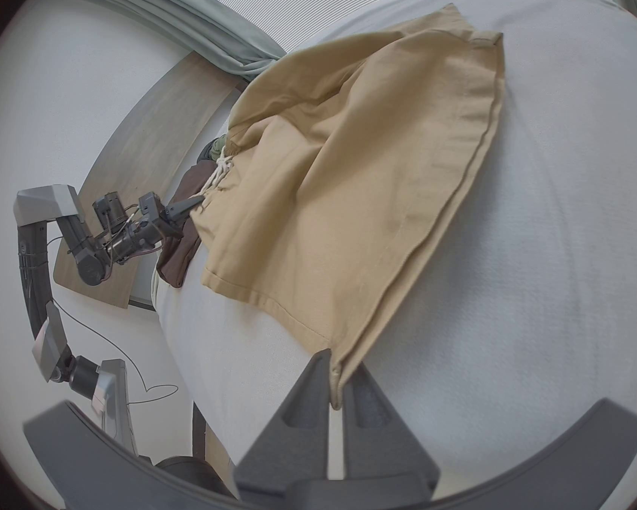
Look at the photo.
farther target (the point at <471, 300>, the point at <235, 385>): The point at <235, 385>.
distance camera to the point at <318, 292>: 11.8 centimetres.
camera depth of the point at <324, 153>: 12.9 centimetres.
the point at <366, 153> depth from viewpoint: 12.0 centimetres.
the point at <210, 326> camera distance: 21.9 centimetres.
depth reading for the point at <171, 134>: 75.5 centimetres.
3D distance between the point at <471, 300> and the point at <210, 326>: 25.9 centimetres.
